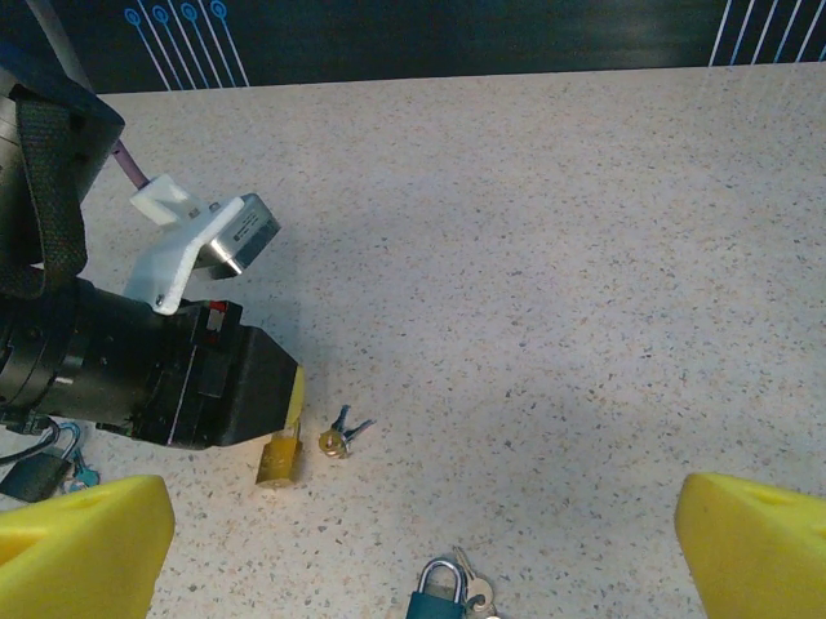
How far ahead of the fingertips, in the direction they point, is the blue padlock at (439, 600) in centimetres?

Roughly 8.0 cm.

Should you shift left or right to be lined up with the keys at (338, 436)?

The keys at (338, 436)? left.

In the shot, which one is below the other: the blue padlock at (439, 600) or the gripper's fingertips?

The blue padlock at (439, 600) appears below the gripper's fingertips in the shot.

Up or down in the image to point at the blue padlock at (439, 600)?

Shift down, then it points at the blue padlock at (439, 600).

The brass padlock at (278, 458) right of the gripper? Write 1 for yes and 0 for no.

0

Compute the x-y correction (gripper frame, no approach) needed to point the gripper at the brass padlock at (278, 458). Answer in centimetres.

The sideways and vertical offset from the gripper's axis to the brass padlock at (278, 458) is 7.9 cm left and 12.6 cm down.

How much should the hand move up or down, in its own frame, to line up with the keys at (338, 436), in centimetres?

The gripper's vertical error to the keys at (338, 436), expressed in its own frame, is 12.1 cm down.

